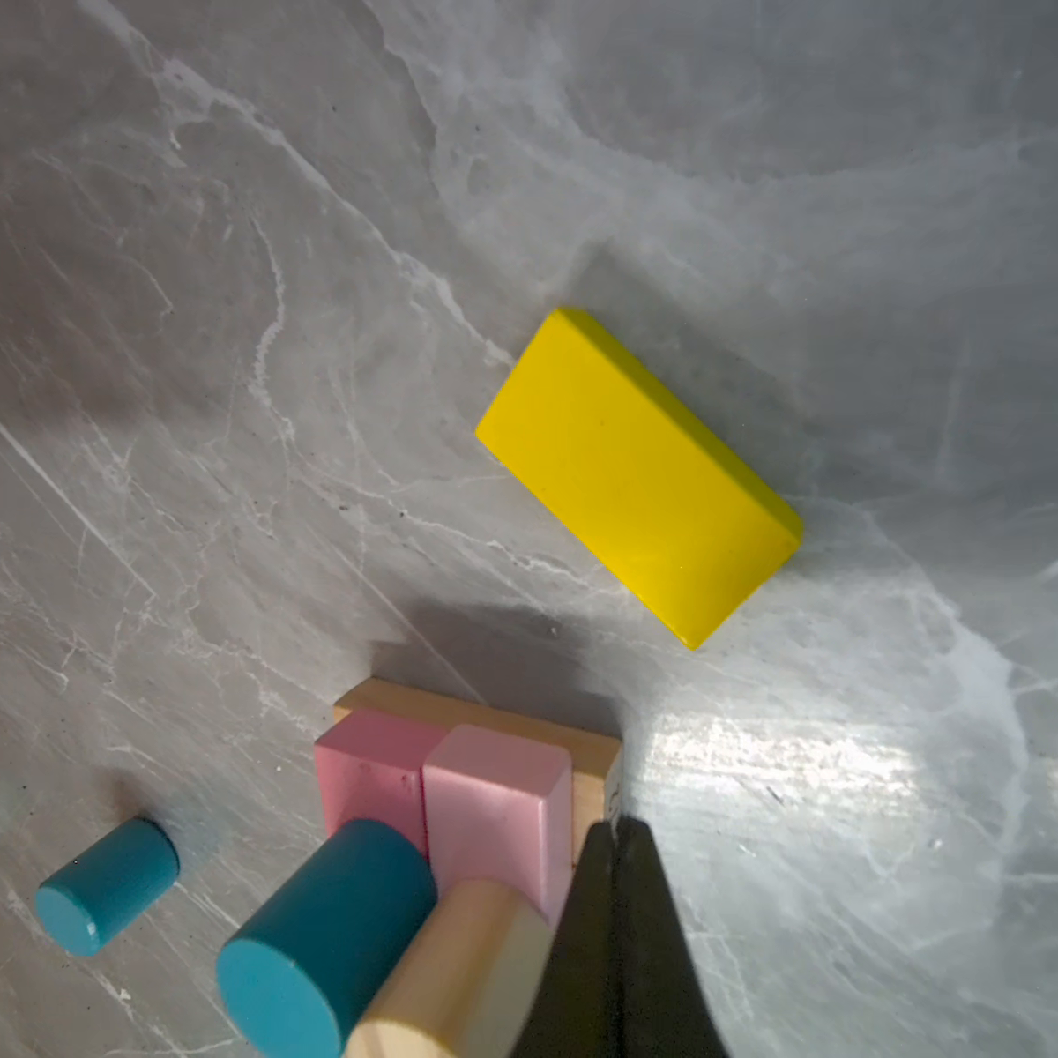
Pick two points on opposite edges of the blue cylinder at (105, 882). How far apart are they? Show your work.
Real size ≈ 2.9 cm
Opposite edges: (80, 853), (136, 918)
Size in pixels = √((136 − 80)² + (918 − 853)²) = 86 px
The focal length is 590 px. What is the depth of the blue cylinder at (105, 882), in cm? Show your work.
Distance = focal length × real size ÷ size in pixels = 590 × 2.9 ÷ 86 = 19.9 cm
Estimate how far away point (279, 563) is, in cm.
16.8
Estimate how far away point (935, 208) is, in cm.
9.9
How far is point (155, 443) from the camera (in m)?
0.17
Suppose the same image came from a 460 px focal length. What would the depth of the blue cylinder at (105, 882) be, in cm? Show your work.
Distance = focal length × real size ÷ size in pixels = 460 × 2.9 ÷ 86 = 15.5 cm
